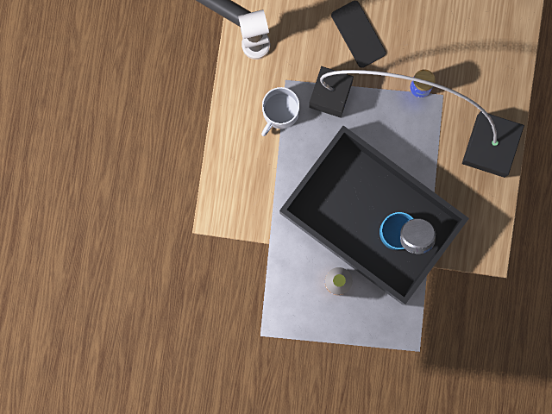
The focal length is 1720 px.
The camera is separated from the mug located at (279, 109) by 4.31 m.
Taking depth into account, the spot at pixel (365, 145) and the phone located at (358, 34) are 0.31 m apart.
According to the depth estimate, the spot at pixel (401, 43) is 4.32 m from the camera.
